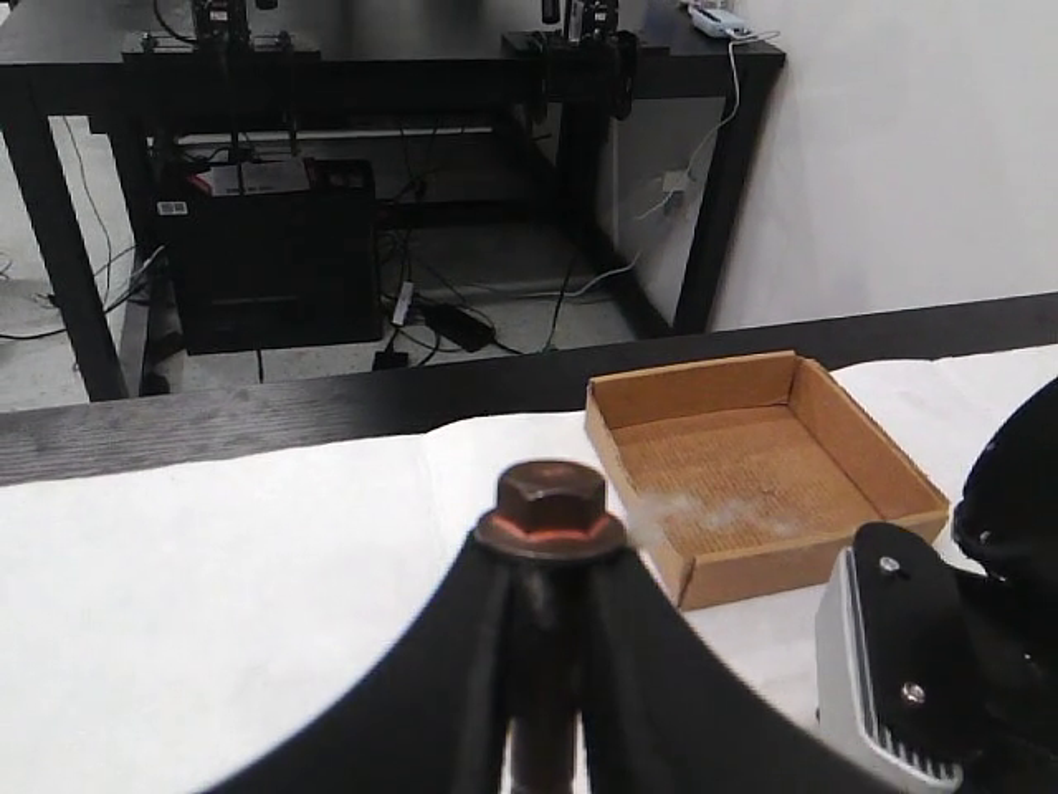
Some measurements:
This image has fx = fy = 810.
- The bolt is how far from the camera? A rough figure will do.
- 108 millimetres.
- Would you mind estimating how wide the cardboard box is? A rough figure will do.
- 170 millimetres.
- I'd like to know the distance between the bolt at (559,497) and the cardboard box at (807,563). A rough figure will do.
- 361 millimetres.
